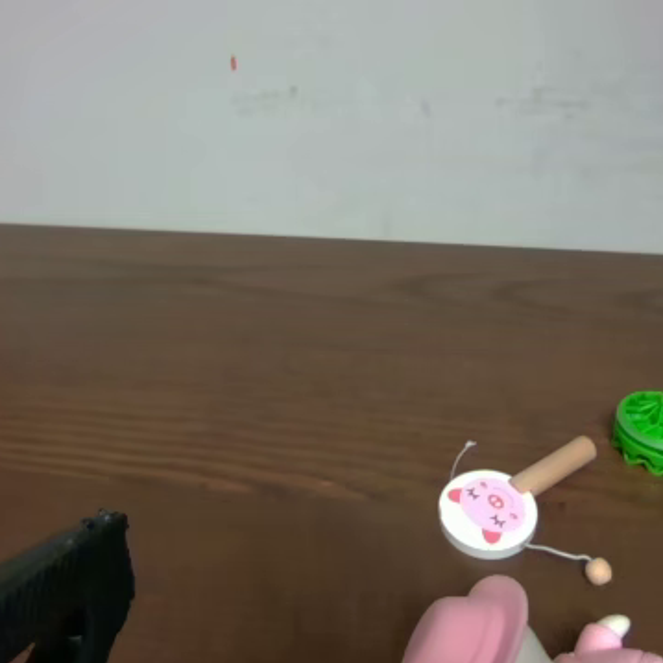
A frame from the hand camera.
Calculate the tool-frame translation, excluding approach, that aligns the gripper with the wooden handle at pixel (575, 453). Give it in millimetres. 93 mm right, 137 mm down
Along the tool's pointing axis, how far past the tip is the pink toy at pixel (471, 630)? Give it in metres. ~0.067 m
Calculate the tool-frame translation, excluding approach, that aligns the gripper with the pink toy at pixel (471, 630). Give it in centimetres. 2.1 cm right, 10.8 cm down
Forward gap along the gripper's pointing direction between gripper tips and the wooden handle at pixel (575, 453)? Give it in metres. ~0.204 m
